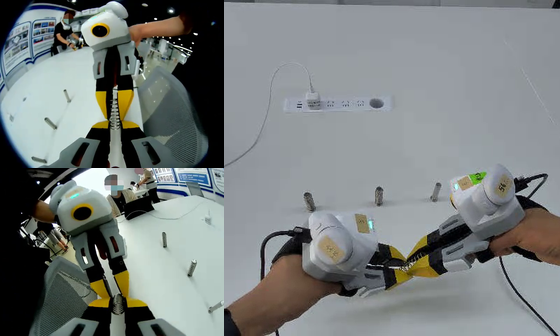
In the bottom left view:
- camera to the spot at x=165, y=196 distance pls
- 94.6 in.
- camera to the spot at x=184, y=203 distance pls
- 18.9 in.
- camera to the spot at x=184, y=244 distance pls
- 9.7 in.
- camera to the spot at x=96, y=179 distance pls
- 123.4 in.
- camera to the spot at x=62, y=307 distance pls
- 7.7 in.
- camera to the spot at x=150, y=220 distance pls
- 18.2 in.
